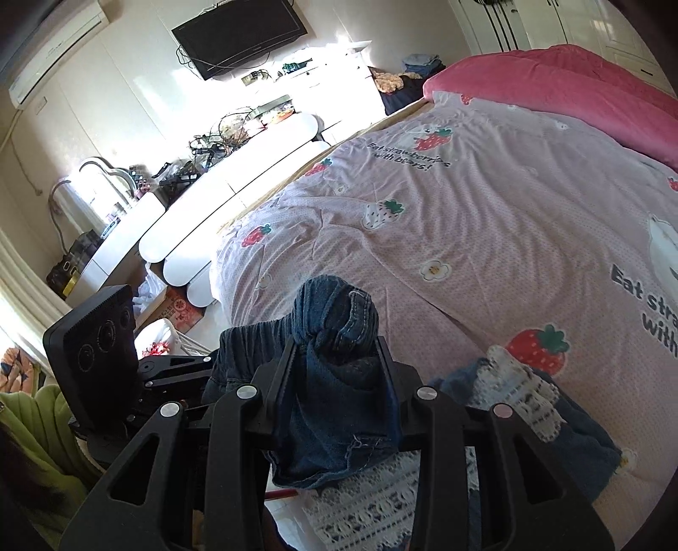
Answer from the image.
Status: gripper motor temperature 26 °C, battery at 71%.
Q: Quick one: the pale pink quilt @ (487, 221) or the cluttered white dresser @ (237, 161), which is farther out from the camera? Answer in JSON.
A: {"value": "cluttered white dresser"}
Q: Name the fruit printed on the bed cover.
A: strawberries
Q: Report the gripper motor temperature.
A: 26 °C
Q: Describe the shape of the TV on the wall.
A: It is a flat rectangle.
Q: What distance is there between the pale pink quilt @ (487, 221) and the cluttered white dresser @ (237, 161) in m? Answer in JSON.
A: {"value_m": 1.289}
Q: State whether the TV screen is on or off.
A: off
